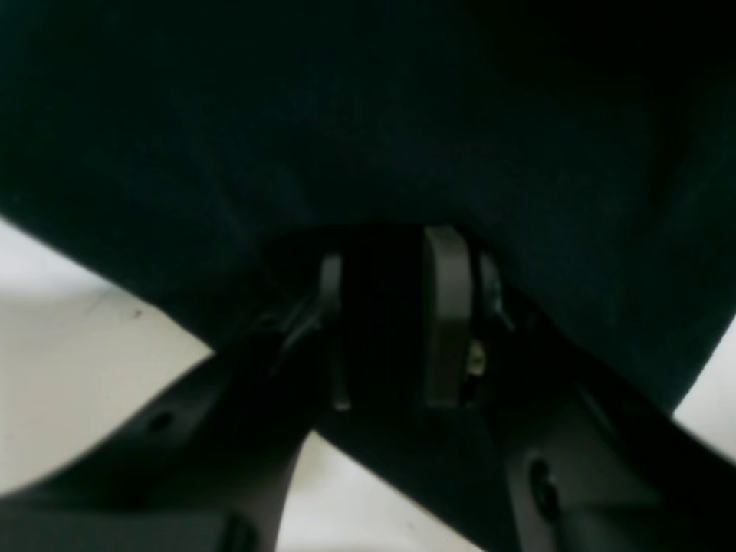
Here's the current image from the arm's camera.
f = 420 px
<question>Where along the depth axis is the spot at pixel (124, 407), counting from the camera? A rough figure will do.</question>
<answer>0.12 meters.</answer>
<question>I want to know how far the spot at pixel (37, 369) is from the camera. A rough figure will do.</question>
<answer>0.12 meters.</answer>
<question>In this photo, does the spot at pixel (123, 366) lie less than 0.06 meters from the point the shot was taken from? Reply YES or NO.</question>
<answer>NO.</answer>
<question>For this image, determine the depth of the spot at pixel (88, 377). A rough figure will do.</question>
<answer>0.12 meters.</answer>
